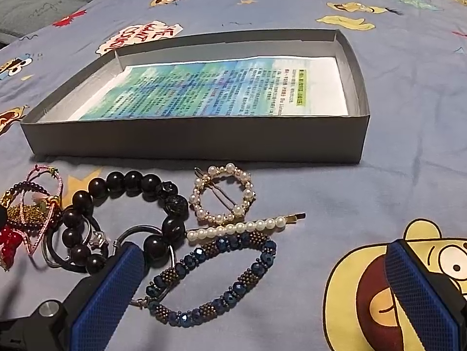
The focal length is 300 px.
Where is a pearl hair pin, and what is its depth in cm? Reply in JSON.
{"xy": [269, 224], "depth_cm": 16.3}
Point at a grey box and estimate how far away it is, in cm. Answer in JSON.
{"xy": [282, 138], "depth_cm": 18.3}
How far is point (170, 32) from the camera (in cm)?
47.2
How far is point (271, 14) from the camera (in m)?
0.50
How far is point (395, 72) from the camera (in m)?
0.30
